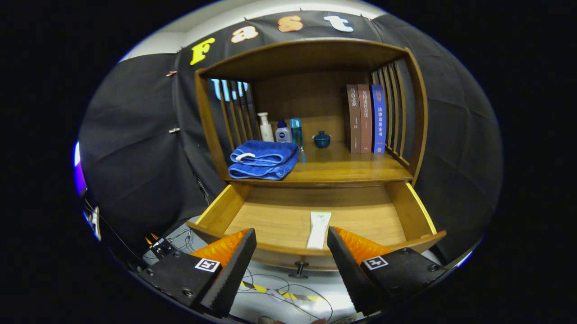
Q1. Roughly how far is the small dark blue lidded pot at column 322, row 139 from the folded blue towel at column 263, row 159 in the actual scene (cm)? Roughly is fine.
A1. 25 cm

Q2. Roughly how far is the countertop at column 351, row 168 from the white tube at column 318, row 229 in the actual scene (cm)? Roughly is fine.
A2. 20 cm

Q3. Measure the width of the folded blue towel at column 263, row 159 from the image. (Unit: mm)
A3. 197 mm

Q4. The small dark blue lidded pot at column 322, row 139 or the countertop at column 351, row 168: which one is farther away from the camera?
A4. The small dark blue lidded pot

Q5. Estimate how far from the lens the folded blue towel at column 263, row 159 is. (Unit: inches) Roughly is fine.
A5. 15 in

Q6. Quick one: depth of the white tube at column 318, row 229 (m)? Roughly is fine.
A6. 0.33 m

